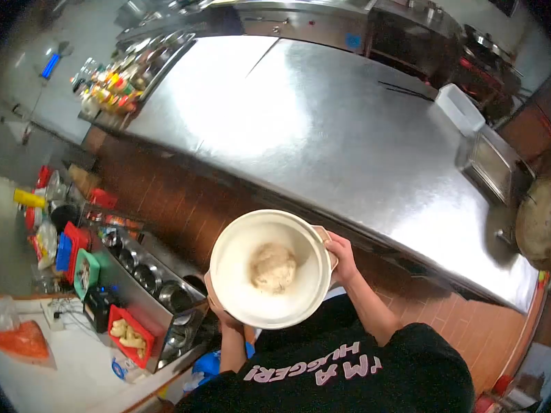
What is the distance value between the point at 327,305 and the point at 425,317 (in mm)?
1148

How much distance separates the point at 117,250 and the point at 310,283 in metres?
1.260

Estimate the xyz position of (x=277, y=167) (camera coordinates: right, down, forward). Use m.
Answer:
(0.006, -0.131, 0.697)

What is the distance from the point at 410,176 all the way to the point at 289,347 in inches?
26.91

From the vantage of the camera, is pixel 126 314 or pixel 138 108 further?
pixel 138 108

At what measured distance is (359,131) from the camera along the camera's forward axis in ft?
2.134

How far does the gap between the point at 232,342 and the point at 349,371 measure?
326 millimetres

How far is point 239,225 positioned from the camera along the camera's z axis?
0.475 m

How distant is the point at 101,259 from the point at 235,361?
2.833 ft

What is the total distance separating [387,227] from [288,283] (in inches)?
14.03

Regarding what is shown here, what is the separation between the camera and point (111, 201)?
1498 millimetres

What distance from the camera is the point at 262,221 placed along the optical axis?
1.585ft

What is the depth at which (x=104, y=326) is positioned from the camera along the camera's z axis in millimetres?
603

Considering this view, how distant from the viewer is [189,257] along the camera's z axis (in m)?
1.414

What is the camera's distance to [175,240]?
1.449 metres

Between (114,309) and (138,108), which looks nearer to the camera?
(114,309)

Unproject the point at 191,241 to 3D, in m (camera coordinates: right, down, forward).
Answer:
(-0.614, 0.249, 1.456)

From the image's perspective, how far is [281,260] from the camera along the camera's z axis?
513 millimetres

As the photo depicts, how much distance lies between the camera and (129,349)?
57.4 cm

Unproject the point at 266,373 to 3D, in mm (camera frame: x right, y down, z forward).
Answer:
(-16, 280, 274)
